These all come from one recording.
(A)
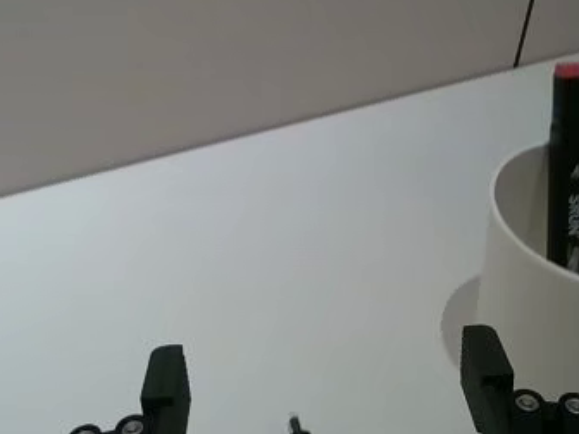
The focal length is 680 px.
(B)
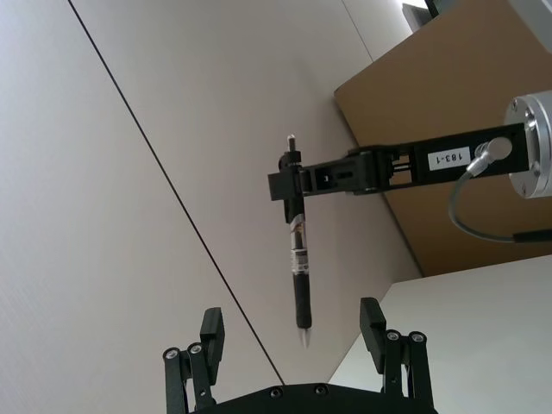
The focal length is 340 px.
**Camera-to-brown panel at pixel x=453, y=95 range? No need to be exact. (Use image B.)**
0.73 m

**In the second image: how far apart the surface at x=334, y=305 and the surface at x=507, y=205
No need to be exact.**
0.44 m

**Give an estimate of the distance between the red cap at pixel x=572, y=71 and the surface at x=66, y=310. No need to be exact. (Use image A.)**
0.27 m

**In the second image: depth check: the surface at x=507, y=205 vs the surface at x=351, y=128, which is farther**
the surface at x=351, y=128

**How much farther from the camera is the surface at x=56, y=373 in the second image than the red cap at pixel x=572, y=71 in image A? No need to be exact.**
0.08 m

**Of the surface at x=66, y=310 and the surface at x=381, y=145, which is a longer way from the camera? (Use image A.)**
the surface at x=381, y=145

